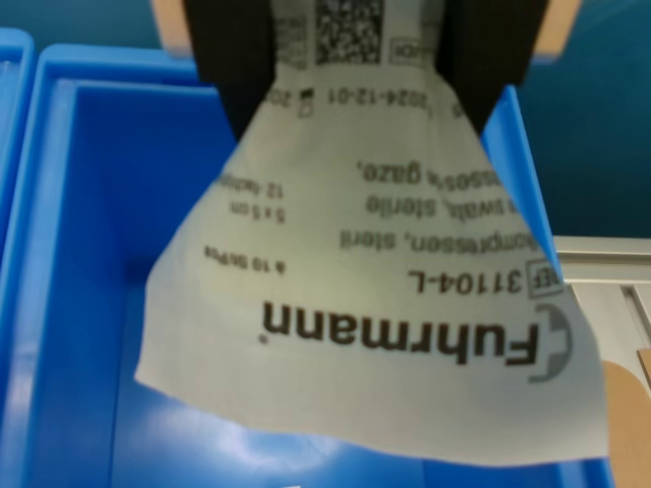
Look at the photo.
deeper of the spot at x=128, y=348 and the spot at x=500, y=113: the spot at x=128, y=348
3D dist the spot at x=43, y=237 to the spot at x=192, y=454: 128 millimetres
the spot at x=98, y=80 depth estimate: 195 millimetres
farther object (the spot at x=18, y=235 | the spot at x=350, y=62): the spot at x=18, y=235
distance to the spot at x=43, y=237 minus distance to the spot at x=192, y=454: -90 millimetres
